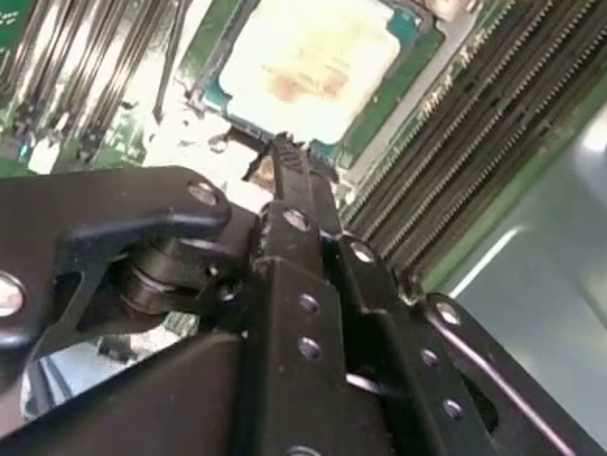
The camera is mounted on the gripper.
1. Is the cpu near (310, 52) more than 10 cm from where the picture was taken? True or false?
true
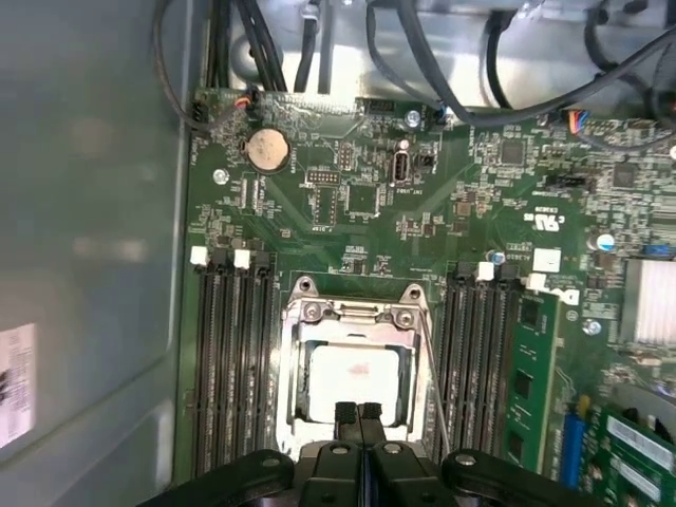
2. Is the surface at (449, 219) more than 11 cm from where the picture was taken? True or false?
true
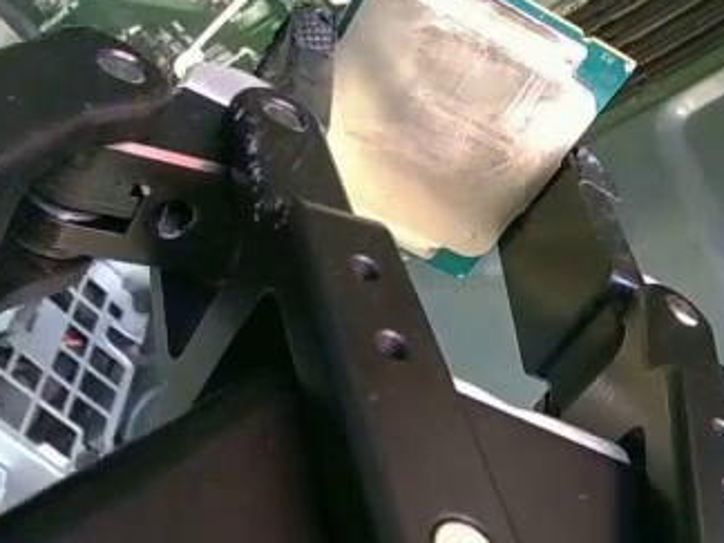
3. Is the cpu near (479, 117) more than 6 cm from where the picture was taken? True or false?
true
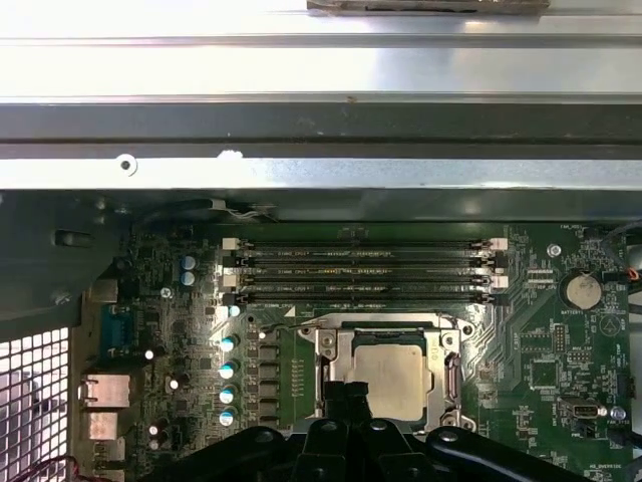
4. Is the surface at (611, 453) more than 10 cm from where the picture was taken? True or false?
true
